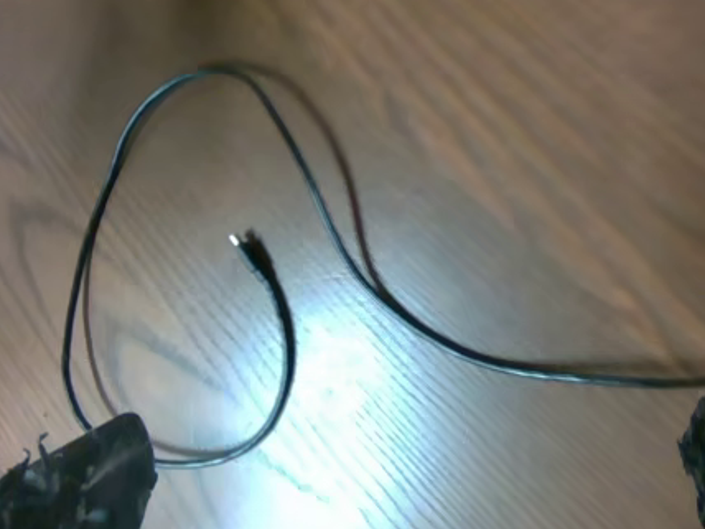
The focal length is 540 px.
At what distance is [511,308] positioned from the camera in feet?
0.853

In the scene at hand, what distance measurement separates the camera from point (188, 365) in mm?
339

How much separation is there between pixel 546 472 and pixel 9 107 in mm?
423

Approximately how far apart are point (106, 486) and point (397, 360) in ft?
0.686

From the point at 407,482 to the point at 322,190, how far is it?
165mm

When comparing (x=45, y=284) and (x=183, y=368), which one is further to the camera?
(x=45, y=284)

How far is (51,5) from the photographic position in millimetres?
381

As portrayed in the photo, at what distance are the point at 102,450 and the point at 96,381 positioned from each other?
12.51 inches

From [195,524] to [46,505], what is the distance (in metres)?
0.302

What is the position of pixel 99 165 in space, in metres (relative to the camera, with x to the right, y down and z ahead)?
(-0.164, -0.065, 0.366)

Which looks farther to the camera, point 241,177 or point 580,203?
point 241,177

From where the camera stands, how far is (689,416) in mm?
228

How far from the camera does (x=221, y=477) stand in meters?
0.331

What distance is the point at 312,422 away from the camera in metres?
0.306

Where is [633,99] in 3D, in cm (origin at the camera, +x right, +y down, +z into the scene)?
(13.1, -7.7, 23.6)

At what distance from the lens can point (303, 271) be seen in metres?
0.306

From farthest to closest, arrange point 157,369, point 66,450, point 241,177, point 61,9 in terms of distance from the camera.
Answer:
point 61,9 → point 157,369 → point 241,177 → point 66,450

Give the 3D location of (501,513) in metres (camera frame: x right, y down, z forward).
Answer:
(0.076, 0.126, 0.263)

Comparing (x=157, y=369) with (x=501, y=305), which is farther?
(x=157, y=369)

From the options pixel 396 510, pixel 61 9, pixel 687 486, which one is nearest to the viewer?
pixel 687 486

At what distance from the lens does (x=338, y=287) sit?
0.977 ft

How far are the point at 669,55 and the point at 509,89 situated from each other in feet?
0.240

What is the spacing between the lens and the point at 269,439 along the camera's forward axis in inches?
12.48
